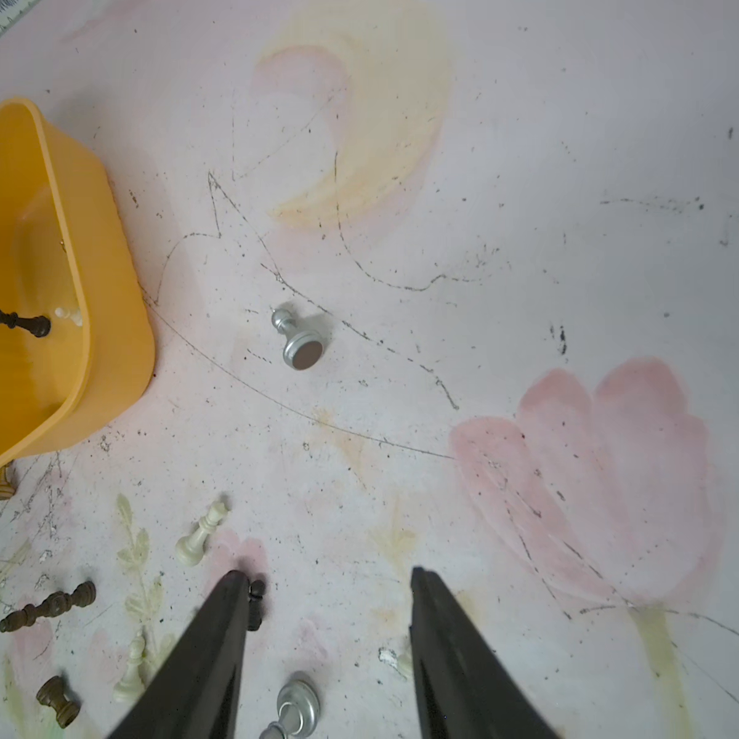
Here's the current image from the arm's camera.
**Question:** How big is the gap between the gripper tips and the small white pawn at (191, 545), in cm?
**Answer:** 19.9

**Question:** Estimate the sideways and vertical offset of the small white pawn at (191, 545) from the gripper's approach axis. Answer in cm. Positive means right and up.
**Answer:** -8.6, -12.9

